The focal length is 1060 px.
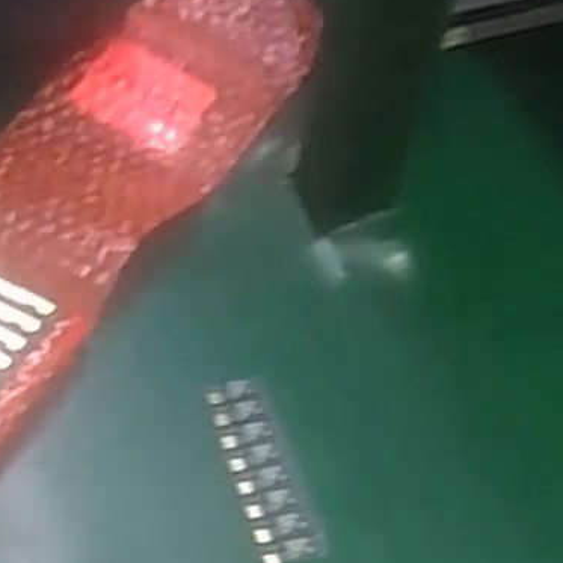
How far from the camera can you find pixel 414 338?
52.5 cm

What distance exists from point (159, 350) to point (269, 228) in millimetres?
100

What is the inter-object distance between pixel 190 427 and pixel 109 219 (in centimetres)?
12.0

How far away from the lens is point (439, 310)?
539mm

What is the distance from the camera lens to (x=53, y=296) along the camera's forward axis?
496 mm

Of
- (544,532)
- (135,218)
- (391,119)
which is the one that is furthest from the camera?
(391,119)

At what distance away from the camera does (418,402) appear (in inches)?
19.71

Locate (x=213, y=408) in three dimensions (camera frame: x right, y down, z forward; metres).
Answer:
(-0.031, 0.058, 0.478)

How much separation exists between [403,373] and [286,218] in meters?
0.11

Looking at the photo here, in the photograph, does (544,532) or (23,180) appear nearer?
(544,532)

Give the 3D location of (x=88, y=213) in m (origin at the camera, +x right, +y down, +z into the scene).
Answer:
(-0.097, -0.034, 0.531)

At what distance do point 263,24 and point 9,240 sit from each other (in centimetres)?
23.8

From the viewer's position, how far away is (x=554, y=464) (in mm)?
493

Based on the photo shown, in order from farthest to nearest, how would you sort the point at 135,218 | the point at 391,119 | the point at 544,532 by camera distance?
the point at 391,119, the point at 135,218, the point at 544,532

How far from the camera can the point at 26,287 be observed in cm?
49.6

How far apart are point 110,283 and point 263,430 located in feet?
0.35

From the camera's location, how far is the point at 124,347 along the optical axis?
1.622 feet

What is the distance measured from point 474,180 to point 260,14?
17.5cm

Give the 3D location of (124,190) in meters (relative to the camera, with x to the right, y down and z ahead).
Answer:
(-0.082, -0.047, 0.554)

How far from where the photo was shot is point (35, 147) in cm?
58.5

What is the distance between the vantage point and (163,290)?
20.37 inches

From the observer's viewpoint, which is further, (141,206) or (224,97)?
(224,97)

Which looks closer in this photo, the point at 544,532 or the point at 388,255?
the point at 544,532
